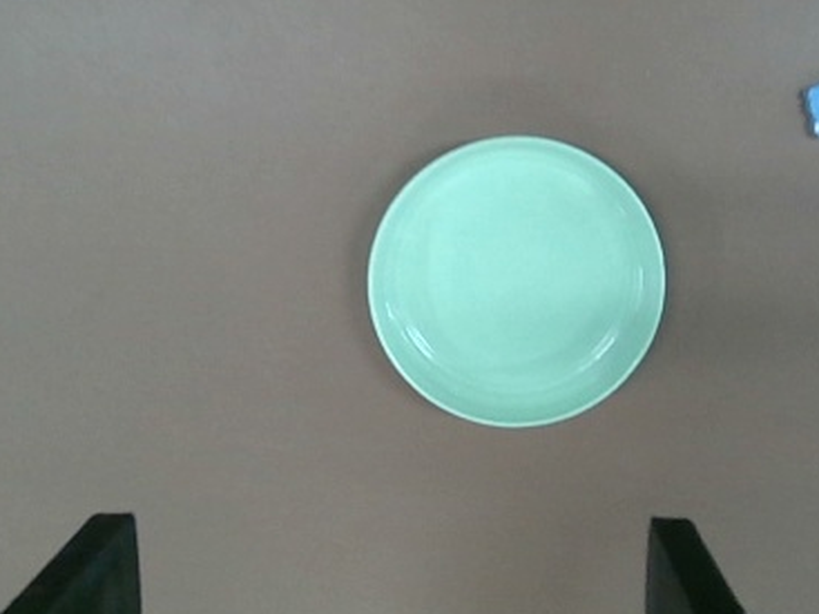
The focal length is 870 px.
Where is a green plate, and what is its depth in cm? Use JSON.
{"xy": [518, 280], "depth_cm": 60.5}
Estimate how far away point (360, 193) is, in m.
0.601
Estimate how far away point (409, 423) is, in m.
0.627
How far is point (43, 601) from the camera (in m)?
0.119
